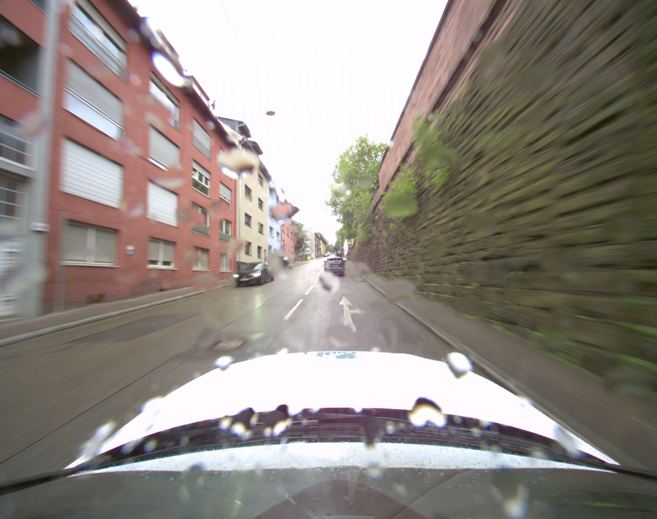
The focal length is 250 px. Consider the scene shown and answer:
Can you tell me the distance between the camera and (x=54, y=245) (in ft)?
25.3

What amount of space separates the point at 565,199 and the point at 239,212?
873 inches

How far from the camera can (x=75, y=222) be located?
334 inches

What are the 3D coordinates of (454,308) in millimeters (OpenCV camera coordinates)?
(3225, 1320, 6522)

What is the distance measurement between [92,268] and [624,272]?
13.5 meters

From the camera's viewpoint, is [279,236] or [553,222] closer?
[553,222]

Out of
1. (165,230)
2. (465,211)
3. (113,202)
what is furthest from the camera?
(165,230)

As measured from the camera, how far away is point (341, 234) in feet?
208

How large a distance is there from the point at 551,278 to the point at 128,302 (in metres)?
12.9

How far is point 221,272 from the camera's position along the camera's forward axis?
1888cm

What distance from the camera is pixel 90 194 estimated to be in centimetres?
899

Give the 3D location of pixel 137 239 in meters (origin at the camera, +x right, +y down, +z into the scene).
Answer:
(-8.72, -0.81, 10.95)

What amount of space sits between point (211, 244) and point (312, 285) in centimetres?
873

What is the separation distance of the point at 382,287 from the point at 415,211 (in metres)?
3.88

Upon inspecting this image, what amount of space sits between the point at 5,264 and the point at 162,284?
5830 millimetres

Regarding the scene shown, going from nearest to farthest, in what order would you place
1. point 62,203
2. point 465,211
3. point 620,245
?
point 620,245 → point 465,211 → point 62,203

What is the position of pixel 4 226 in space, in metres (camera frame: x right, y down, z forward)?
(-9.23, -0.86, 6.90)

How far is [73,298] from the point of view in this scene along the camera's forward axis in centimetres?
825

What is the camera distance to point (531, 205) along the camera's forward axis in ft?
14.5

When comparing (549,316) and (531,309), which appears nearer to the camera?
(549,316)

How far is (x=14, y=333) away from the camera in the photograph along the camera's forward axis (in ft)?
18.3

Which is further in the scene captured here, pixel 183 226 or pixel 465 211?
pixel 183 226

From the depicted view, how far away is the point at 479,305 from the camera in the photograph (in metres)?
5.51
